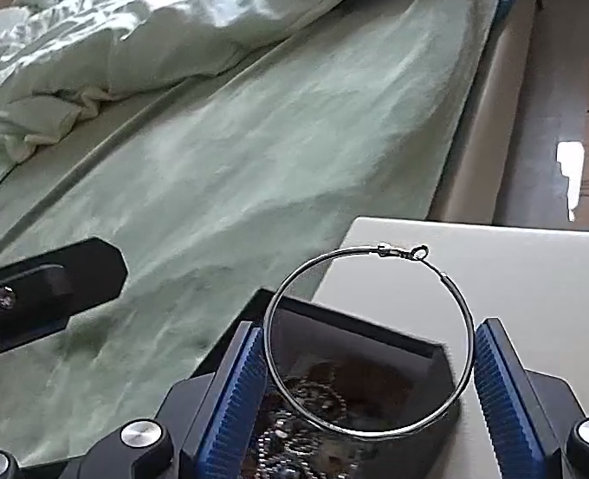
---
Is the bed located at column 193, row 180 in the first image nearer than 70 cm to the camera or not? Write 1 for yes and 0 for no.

1

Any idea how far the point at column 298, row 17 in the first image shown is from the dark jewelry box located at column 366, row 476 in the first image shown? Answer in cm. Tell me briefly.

About 61.4 cm.

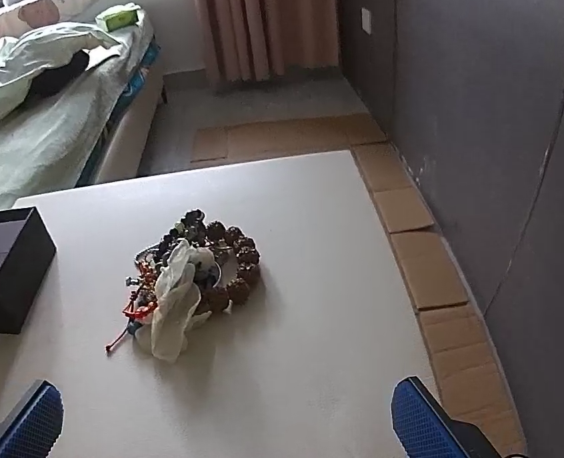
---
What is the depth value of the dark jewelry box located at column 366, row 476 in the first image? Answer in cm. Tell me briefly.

Somewhere near 18.0 cm.

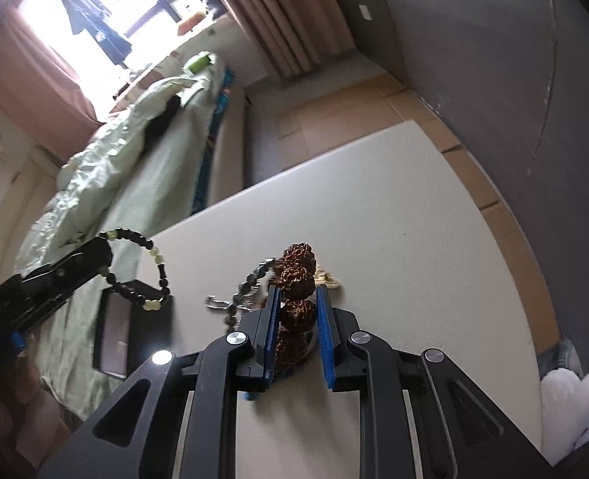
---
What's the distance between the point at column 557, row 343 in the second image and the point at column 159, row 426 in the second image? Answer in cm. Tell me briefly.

approx 62.4 cm

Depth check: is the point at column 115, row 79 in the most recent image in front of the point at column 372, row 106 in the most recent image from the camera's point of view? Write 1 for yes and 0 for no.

0

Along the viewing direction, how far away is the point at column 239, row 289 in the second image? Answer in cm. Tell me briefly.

32.2 cm, roughly.

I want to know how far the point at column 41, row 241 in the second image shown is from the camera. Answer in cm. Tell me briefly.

Somewhere near 36.0 cm.

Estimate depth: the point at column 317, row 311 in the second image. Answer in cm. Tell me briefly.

That's 31.2 cm.

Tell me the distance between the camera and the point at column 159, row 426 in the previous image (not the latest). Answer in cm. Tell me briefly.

Maybe 24.2 cm.

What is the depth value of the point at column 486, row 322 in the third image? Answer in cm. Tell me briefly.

Looks like 12.2 cm.

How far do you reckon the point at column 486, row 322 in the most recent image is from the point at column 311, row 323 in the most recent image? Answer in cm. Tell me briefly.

My estimate is 12.3 cm.

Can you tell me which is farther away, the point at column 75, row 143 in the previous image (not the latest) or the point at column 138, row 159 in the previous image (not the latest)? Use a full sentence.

The point at column 138, row 159 in the previous image (not the latest) is further away.

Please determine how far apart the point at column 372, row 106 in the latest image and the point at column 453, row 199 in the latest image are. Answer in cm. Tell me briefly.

Close to 98.2 cm.

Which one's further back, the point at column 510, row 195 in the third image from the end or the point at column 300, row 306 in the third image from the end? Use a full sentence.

The point at column 510, row 195 in the third image from the end is further.

